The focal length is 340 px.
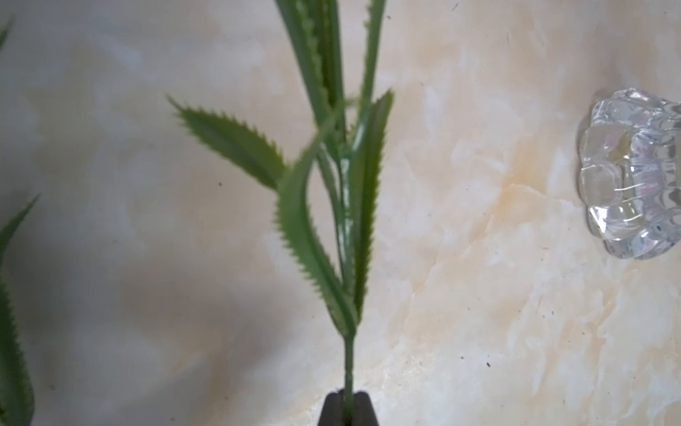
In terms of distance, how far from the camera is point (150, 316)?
103 millimetres

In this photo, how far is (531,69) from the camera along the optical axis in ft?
0.562

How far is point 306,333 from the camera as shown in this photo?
122 mm

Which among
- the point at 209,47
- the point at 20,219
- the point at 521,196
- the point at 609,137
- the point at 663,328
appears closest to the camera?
the point at 20,219

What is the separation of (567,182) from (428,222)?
0.305 ft

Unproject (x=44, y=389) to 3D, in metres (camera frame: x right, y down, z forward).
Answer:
(-0.079, 0.044, 0.093)

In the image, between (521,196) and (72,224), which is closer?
(72,224)

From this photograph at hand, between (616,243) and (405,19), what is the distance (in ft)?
0.536

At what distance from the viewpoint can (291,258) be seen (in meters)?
0.121

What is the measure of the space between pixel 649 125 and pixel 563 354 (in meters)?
0.125

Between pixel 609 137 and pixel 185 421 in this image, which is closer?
pixel 185 421

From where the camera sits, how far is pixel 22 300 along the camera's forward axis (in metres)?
0.092

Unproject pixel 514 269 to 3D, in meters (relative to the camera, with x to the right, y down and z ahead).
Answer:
(0.084, 0.025, 0.163)

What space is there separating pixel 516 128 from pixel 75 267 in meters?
0.181

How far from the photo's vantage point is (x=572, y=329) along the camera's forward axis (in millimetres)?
178

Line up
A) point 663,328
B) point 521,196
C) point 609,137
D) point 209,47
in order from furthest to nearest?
point 663,328 > point 609,137 > point 521,196 > point 209,47

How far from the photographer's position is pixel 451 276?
0.148 meters

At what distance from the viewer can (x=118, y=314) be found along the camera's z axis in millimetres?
100

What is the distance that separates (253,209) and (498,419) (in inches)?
5.58

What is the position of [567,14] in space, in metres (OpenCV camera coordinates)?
(0.122, -0.100, 0.183)

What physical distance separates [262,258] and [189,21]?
0.074m

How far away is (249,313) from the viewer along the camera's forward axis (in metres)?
0.115
